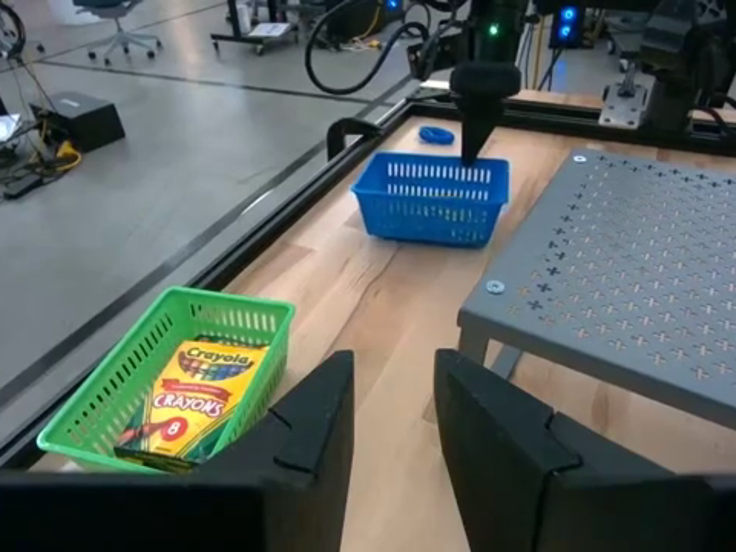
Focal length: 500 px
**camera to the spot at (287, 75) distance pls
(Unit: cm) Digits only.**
378.0

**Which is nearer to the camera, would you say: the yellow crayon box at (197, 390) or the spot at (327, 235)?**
yellow crayon box at (197, 390)

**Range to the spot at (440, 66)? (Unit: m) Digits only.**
0.515

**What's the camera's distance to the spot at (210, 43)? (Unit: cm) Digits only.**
457.6

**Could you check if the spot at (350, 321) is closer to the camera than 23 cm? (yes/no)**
No.

